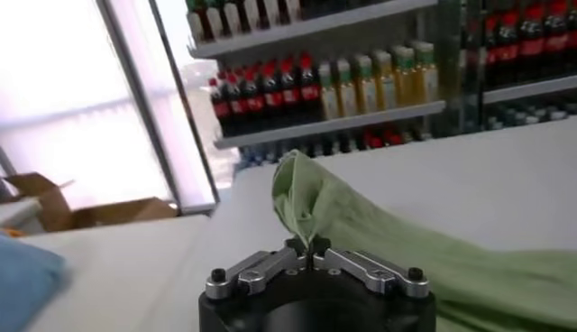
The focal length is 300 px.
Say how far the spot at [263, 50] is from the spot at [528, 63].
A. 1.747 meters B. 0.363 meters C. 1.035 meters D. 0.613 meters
C

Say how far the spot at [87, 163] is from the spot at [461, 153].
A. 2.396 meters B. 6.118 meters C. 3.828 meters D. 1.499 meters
A

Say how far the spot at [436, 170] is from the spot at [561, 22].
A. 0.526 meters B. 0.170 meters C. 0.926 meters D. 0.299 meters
C

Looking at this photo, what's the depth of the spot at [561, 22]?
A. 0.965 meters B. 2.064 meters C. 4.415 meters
A

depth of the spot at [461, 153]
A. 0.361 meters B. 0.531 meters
B

